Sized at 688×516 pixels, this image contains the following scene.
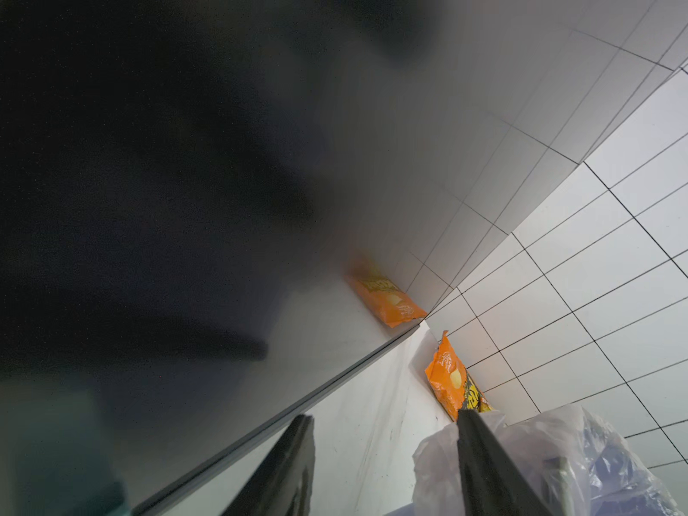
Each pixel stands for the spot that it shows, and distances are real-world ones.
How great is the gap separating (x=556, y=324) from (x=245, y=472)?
0.567 meters

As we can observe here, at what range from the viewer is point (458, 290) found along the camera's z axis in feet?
2.099

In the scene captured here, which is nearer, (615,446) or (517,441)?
(517,441)

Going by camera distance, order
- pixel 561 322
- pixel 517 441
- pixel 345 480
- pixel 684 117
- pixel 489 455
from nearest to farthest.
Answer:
1. pixel 489 455
2. pixel 517 441
3. pixel 345 480
4. pixel 684 117
5. pixel 561 322

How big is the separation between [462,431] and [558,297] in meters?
0.579

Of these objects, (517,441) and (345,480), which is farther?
(345,480)

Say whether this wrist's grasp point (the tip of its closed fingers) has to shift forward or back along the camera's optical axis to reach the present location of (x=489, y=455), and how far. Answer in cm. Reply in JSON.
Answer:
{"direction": "back", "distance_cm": 2.6}

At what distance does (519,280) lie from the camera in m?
0.561

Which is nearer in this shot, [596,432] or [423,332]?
[596,432]

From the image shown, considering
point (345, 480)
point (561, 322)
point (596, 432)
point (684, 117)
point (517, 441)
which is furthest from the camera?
point (561, 322)

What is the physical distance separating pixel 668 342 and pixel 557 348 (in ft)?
0.525

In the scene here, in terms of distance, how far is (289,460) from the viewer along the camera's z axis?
73 millimetres

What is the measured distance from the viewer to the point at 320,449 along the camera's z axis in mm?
348

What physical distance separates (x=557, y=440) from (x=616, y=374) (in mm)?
534

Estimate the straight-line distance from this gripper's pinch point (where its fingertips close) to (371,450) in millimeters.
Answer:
355

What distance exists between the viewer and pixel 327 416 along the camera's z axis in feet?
1.247

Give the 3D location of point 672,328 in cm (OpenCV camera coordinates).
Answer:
(53.7, 10.8, 42.4)

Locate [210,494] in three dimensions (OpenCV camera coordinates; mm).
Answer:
(-117, 196, 267)

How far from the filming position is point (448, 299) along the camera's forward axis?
655 millimetres

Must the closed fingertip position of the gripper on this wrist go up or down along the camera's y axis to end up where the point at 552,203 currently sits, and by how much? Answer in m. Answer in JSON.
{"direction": "up", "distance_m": 0.147}

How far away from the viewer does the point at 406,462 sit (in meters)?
0.413

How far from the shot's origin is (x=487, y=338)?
60.7 cm

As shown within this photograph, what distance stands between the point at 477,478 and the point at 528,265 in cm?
58.4

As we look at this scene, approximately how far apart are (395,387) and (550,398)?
1.110ft

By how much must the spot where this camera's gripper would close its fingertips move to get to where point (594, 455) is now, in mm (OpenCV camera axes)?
(150, 66, 74)

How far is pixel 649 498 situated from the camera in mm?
185

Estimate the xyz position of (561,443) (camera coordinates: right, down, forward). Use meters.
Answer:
(0.103, 0.082, 0.127)
